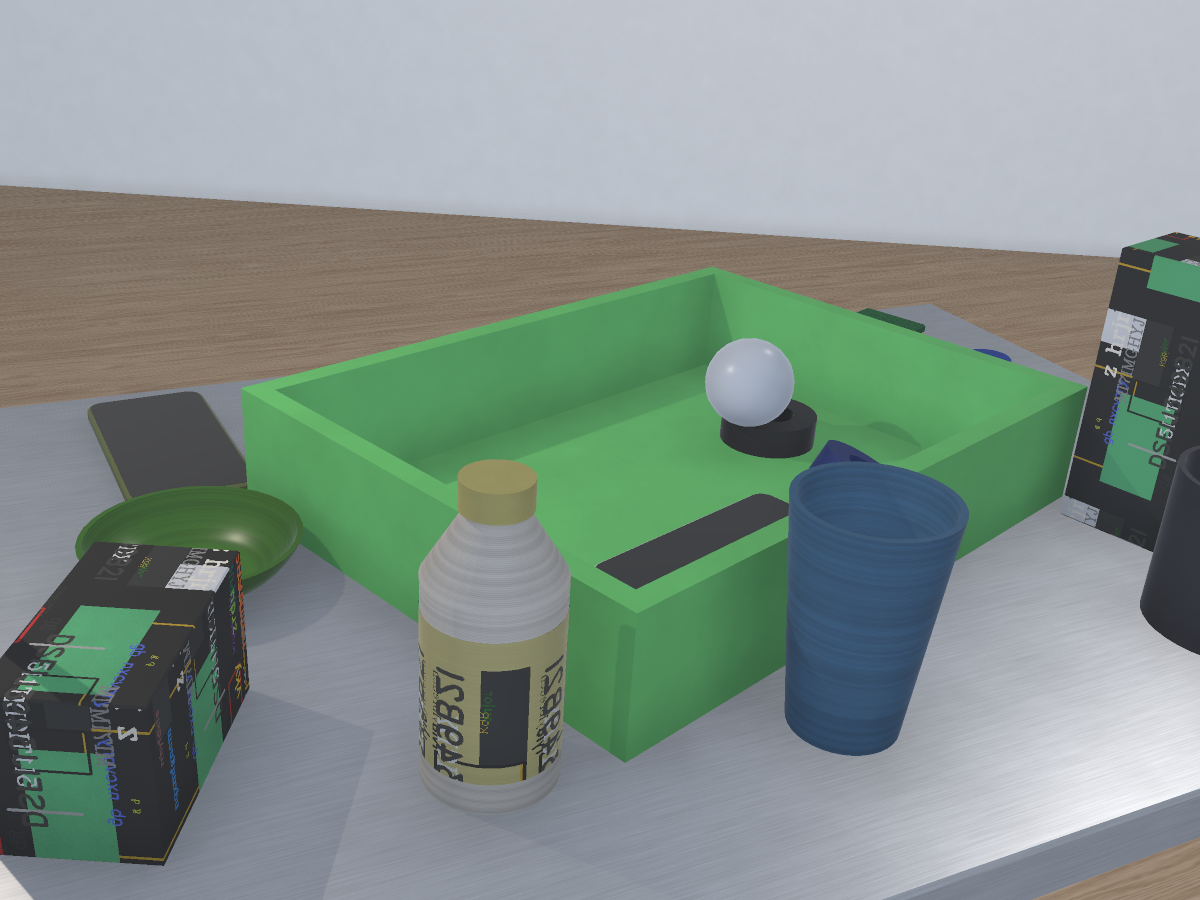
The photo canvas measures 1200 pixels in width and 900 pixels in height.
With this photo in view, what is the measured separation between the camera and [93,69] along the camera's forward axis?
3.852 metres

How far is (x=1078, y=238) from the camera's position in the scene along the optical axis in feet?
12.990

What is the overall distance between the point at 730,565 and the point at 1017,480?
0.273 metres

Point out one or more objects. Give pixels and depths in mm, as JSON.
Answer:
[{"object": "ball", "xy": [749, 382], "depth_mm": 793}, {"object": "cup", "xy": [863, 597], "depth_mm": 518}]

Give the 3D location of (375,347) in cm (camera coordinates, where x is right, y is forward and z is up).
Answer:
(-50.9, 290.4, 23.3)

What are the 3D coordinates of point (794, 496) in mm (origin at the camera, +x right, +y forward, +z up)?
(81, 535, -19)

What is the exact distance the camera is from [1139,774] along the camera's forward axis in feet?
1.836

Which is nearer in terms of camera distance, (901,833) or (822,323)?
(901,833)

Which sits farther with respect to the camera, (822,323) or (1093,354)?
(1093,354)

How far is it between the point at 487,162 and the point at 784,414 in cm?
321.5

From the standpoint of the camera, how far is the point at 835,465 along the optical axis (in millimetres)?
565

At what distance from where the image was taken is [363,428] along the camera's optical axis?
75.8 cm

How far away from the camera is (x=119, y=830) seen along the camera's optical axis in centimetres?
47.0

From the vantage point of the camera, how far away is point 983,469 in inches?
27.96

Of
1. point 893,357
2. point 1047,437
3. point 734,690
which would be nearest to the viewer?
point 734,690

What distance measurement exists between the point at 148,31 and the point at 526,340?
3.443 metres

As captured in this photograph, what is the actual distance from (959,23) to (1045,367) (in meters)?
3.006

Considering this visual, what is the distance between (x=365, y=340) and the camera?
294.1 centimetres
